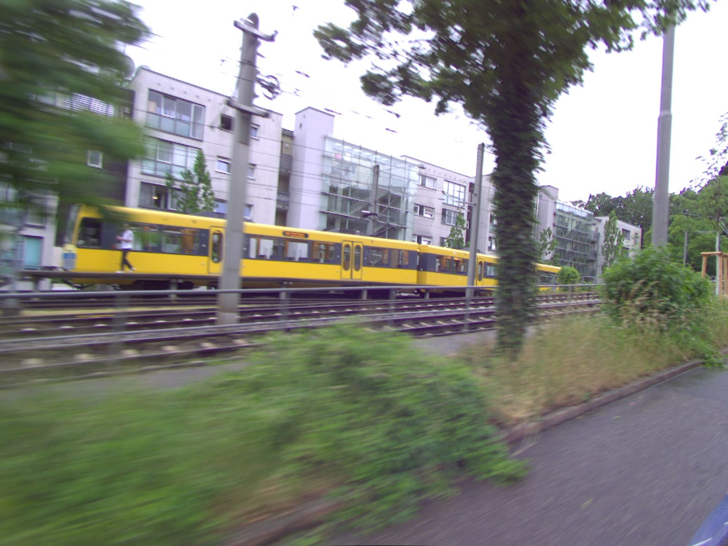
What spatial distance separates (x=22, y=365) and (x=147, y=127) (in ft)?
19.7

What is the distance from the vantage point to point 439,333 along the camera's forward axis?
28.6ft

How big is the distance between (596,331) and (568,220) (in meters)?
62.3

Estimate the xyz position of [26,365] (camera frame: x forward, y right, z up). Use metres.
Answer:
(6.95, -5.03, -1.32)

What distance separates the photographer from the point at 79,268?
57.5 feet

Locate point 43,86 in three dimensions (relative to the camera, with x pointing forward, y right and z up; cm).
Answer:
(234, -162, 91)

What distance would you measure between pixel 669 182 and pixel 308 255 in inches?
680

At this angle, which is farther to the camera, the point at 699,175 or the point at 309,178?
the point at 309,178

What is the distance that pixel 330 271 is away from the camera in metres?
24.4

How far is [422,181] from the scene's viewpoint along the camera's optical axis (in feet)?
137

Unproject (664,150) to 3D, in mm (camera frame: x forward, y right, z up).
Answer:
(8823, 6044, 2361)

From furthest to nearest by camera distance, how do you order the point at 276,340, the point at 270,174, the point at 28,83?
the point at 270,174, the point at 276,340, the point at 28,83

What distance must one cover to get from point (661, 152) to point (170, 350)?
33.1 ft

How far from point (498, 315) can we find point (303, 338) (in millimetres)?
4778

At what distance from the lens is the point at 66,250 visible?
638 inches

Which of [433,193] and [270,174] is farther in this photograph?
[433,193]

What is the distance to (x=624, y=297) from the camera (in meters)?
7.65

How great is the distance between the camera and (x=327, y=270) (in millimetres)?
24238

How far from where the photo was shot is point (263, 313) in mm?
13426

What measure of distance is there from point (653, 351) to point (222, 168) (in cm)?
2856

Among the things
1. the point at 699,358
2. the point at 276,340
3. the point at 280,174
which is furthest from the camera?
the point at 280,174

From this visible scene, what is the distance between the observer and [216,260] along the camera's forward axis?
21444 mm
